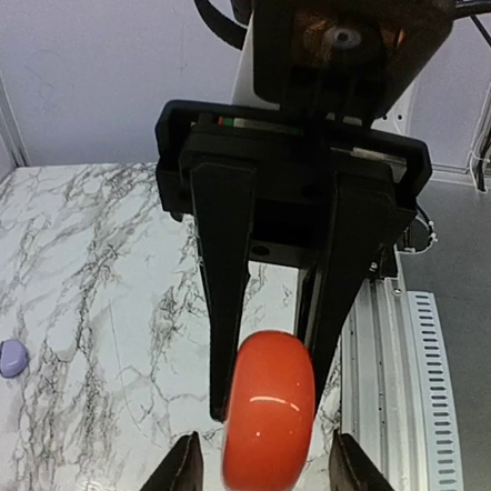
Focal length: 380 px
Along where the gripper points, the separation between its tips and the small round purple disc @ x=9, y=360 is 22 cm.
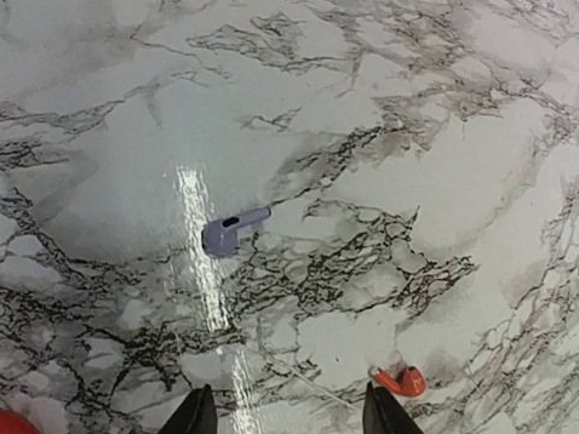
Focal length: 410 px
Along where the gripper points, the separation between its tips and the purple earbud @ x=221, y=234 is 10 cm.
